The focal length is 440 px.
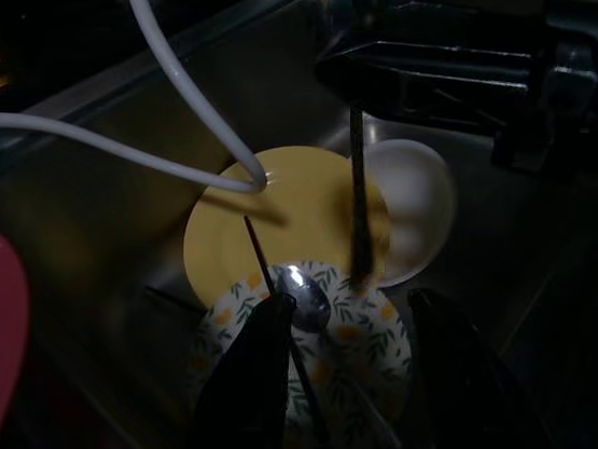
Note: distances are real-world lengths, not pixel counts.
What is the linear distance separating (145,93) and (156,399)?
0.25 m

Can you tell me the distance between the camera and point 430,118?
0.484 feet

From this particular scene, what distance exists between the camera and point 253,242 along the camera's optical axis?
43.1cm

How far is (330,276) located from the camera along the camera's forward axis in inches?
15.60

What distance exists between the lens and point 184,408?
335 millimetres

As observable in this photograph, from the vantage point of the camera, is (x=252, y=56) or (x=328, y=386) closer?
(x=328, y=386)

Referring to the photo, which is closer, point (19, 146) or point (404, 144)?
point (19, 146)

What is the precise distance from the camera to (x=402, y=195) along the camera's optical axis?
1.434 feet

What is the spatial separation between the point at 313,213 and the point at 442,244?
0.433ft

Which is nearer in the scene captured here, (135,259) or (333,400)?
(333,400)

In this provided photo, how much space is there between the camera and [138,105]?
379mm

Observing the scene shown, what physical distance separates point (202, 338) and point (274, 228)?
127 mm

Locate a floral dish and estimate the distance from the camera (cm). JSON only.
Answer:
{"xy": [342, 334], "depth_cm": 36.7}

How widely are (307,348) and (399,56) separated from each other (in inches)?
10.77

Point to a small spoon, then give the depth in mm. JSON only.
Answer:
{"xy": [308, 304], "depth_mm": 381}

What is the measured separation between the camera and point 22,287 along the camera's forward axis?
0.532 feet

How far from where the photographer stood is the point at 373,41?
144 mm

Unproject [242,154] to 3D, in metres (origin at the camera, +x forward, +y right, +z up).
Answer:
(0.288, -0.036, 0.045)

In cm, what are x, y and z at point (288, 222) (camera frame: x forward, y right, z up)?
(44.3, -1.0, 0.2)
